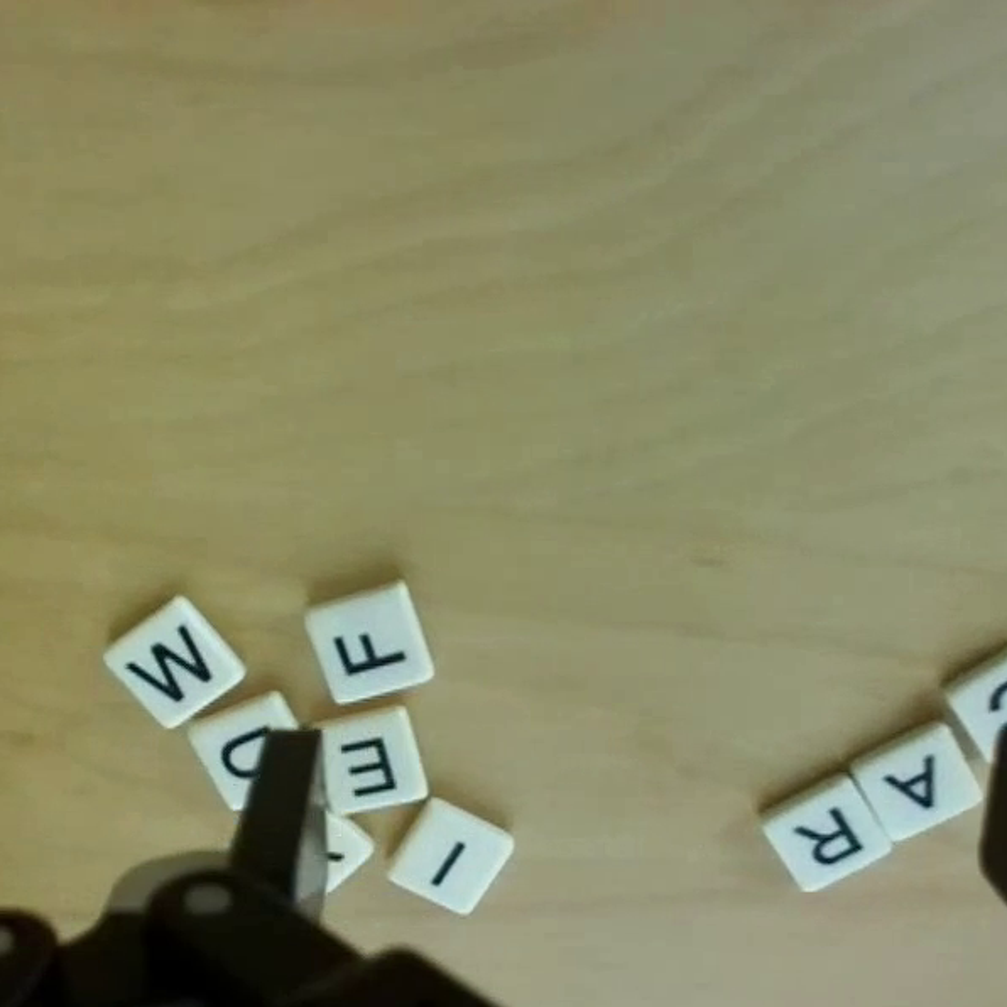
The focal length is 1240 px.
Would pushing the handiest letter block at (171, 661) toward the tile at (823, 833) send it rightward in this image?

yes

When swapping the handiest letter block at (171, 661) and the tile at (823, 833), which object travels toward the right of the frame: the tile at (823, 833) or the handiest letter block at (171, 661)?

the handiest letter block

